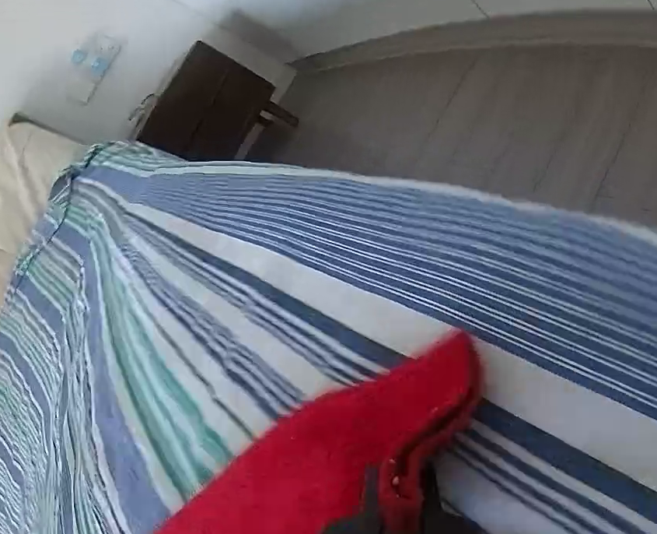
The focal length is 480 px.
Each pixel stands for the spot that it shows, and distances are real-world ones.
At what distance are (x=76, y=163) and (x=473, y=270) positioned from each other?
151.3cm

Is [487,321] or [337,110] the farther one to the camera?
[337,110]

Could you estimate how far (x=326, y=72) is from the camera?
5.391 feet

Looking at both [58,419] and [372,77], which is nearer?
[58,419]

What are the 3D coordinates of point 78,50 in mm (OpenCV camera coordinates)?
(-913, -819, 1458)

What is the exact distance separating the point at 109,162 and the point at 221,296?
3.978 ft

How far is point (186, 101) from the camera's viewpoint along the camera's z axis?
140.2 centimetres

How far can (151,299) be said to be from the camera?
0.355 metres

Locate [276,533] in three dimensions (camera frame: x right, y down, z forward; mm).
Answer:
(-19, 84, 137)

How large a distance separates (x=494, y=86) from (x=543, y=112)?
17.4cm

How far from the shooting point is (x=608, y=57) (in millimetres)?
727

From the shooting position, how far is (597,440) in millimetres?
97

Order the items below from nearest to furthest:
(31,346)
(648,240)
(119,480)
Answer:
(648,240), (119,480), (31,346)

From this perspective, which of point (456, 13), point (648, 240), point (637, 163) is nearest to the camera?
point (648, 240)

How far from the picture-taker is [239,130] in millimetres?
1556

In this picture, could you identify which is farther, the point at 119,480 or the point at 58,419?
the point at 58,419

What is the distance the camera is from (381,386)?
5.53 inches

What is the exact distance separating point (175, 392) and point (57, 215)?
1309mm

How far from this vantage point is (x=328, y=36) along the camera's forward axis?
4.497 feet

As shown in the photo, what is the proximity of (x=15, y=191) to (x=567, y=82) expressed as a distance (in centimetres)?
155.5

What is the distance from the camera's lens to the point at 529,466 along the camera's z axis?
0.349 feet

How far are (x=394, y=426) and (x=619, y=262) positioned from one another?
80 mm

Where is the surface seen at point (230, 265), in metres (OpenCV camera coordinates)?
(-0.056, -0.002, 0.272)
